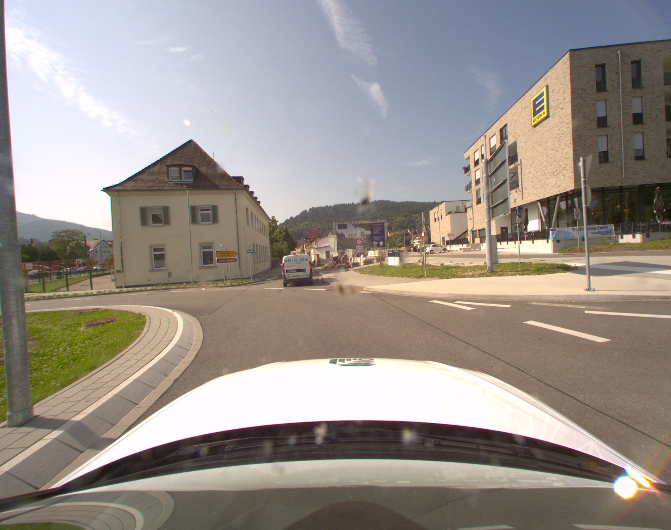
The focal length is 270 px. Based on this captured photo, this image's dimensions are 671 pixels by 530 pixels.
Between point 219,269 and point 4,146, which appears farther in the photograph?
point 219,269

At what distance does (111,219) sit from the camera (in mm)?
25070

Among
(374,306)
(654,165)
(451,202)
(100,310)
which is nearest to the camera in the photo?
(374,306)

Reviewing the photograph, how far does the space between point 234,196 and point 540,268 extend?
972 inches

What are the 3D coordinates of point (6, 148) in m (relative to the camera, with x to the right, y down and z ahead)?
(-2.87, -1.01, 2.48)

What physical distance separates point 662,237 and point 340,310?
2694 centimetres

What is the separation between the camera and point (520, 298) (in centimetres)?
770

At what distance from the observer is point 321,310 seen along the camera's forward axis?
772 centimetres

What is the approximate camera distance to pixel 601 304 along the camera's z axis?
6349 mm

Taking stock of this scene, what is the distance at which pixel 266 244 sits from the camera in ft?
148

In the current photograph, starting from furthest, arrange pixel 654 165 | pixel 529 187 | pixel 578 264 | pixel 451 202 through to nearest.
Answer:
pixel 451 202
pixel 529 187
pixel 654 165
pixel 578 264

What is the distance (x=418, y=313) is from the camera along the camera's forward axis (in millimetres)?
6938

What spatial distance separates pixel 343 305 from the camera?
27.5ft

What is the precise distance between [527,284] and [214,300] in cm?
1144

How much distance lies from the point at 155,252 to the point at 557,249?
35108 millimetres

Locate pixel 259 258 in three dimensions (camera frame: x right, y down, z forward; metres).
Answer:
(-10.02, -0.85, 36.95)

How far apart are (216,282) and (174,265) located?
6.37 meters

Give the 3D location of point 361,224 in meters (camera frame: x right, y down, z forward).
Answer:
(3.26, -4.93, 33.29)

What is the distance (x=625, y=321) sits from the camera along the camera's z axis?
16.4 feet

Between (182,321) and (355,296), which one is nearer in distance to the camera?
(182,321)

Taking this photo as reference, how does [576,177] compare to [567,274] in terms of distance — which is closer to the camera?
[567,274]

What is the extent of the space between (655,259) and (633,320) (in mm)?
11027

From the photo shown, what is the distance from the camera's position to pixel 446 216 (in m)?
60.2
